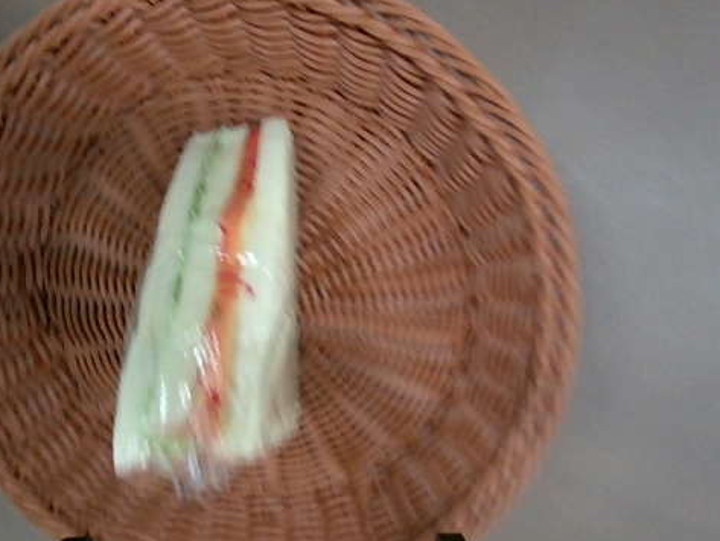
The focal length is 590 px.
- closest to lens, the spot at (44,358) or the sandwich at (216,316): the sandwich at (216,316)
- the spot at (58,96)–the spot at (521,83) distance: 0.207 m
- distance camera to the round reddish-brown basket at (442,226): 0.283 m
